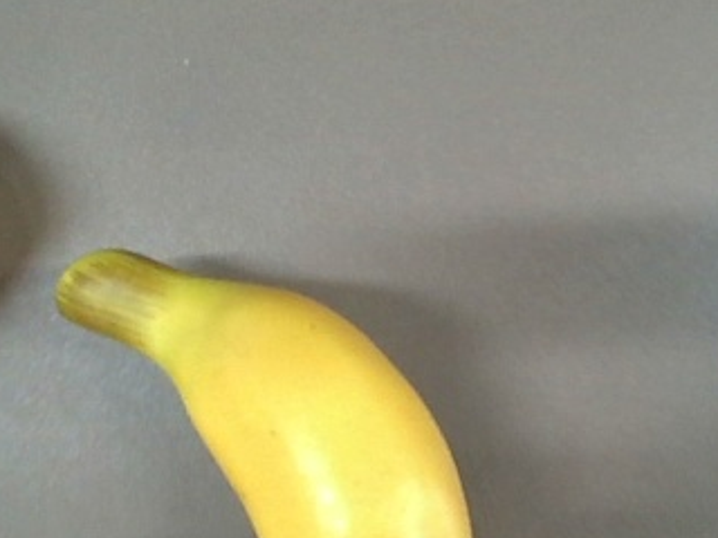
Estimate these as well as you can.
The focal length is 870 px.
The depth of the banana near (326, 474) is 14.8cm.
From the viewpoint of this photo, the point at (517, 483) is 20.6cm away.
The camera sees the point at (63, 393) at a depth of 21.3cm.
